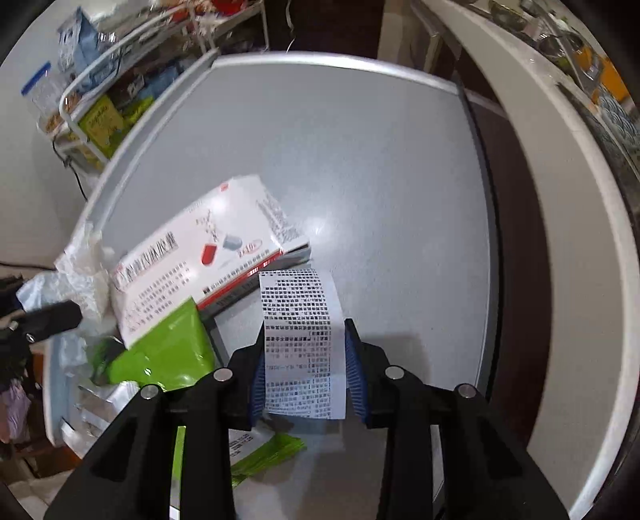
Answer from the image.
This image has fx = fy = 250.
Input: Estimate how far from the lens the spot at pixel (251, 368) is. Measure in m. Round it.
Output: 0.08
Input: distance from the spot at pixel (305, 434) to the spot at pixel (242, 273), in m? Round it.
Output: 0.11
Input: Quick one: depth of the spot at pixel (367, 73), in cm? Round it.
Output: 23
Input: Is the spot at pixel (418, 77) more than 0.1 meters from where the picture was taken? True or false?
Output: true
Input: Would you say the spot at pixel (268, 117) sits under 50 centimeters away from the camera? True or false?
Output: true
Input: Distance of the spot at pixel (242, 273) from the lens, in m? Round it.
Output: 0.14
